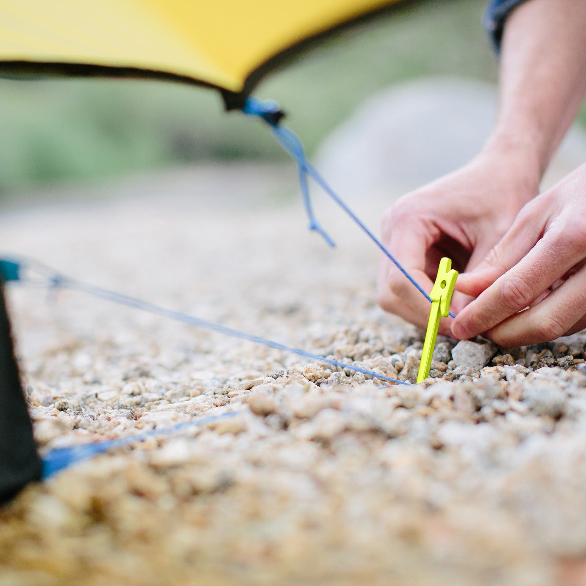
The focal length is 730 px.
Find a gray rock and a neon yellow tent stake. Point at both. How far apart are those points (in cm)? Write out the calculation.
Gray rock: pixel (473, 354), depth: about 69.4 cm
Neon yellow tent stake: pixel (437, 313), depth: about 66.6 cm
Gap across the image: about 5.6 cm
Depth gap = 69.4 - 66.6 = 2.8 cm
Straight-line distance = sqrt(gap across the image^2 + depth gap^2) = sqrt(5.6^2 + 2.8^2) = 6.3 cm
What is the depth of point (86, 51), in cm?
84.5
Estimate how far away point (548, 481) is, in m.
0.488
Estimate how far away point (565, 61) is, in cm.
78.8
